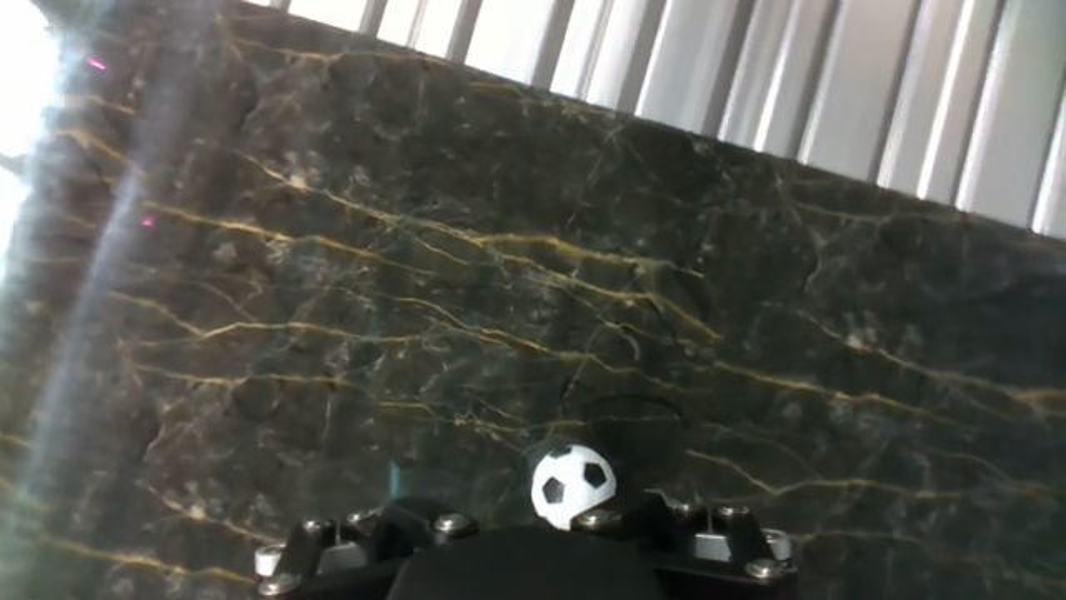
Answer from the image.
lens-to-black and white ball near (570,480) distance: 298 mm.
